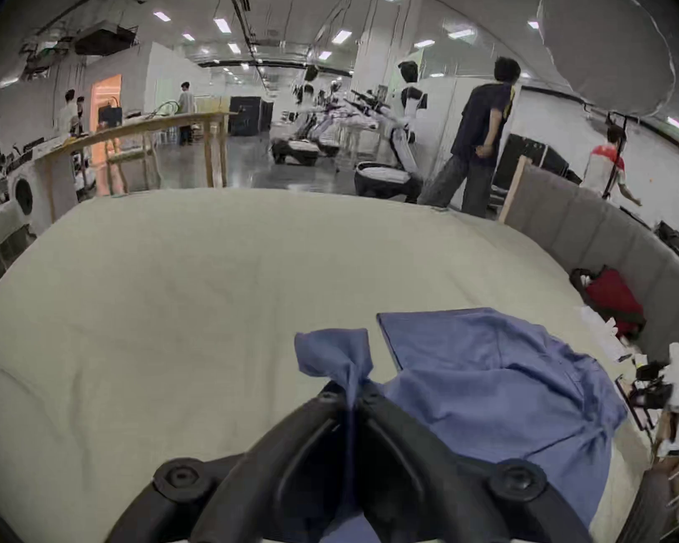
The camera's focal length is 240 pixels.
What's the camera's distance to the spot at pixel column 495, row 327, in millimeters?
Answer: I'd estimate 341mm.
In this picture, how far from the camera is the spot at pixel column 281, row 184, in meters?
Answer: It's roughly 2.528m from the lens.
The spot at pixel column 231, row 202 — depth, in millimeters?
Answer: I'd estimate 638mm.
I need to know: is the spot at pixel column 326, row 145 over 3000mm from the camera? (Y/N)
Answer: Y
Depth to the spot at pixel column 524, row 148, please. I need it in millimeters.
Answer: 2866mm.
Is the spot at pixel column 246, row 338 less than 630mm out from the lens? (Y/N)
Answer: Y
